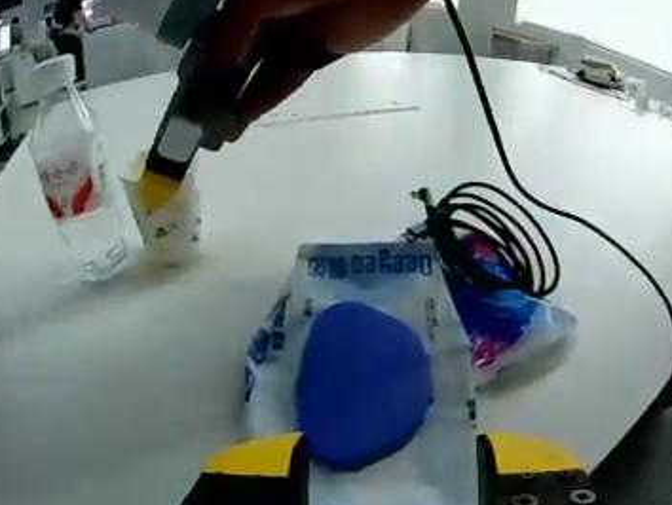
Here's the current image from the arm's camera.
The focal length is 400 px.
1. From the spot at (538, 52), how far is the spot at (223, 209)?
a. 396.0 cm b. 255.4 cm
b
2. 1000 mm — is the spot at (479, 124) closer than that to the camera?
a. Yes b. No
a
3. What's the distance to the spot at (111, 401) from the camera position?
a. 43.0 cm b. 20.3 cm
b
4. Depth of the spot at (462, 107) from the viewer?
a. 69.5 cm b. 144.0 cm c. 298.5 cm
a
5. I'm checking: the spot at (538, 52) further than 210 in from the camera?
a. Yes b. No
b
